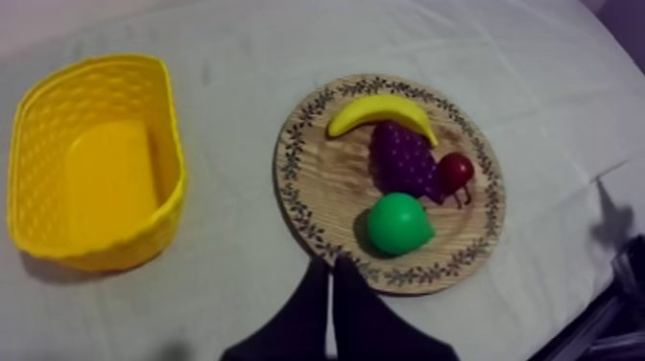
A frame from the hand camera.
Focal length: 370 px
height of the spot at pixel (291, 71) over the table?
0.0 centimetres
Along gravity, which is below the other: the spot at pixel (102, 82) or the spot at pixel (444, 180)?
The spot at pixel (444, 180)
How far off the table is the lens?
41.0 centimetres
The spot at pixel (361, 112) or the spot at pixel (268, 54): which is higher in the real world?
The spot at pixel (361, 112)
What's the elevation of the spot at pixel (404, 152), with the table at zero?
5.1 centimetres
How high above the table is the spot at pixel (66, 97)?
7.7 centimetres
